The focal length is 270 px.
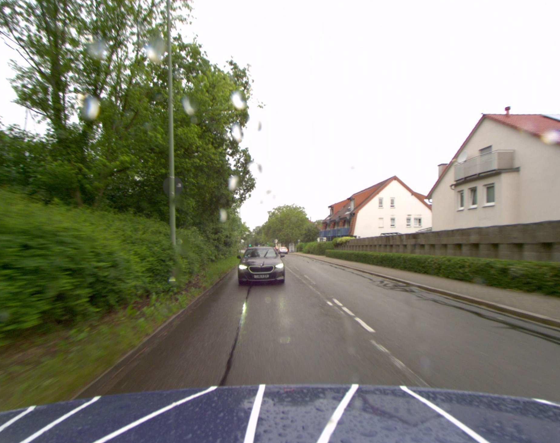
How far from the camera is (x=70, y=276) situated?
3.89 m

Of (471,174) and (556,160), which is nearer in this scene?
(556,160)

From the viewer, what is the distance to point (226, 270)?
1558 centimetres

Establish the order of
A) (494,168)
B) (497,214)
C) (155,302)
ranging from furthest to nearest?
1. (494,168)
2. (497,214)
3. (155,302)

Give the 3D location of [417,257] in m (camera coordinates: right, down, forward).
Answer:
(6.87, 1.86, 14.21)

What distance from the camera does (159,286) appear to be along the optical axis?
7074 mm

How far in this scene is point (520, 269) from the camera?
8616 millimetres

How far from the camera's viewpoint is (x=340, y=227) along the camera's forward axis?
45256 mm

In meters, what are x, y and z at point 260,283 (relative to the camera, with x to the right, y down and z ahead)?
(-0.89, 2.68, 11.62)

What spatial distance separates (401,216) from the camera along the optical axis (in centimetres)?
4095

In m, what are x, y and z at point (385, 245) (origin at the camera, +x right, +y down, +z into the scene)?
(7.47, 1.80, 20.03)

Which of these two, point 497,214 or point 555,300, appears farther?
point 497,214

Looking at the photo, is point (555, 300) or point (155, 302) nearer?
point (155, 302)

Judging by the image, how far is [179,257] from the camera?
25.6 feet

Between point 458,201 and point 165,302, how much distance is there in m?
20.9

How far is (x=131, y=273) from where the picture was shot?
5.92 meters

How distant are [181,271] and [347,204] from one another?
1815 inches

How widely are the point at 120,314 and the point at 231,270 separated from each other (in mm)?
11728

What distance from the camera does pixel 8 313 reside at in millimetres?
2890

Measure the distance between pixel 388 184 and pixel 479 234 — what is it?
1219 inches

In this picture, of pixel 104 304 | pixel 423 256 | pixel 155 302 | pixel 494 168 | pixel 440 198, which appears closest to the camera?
pixel 104 304

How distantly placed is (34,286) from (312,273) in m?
13.7

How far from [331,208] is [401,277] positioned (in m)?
40.8
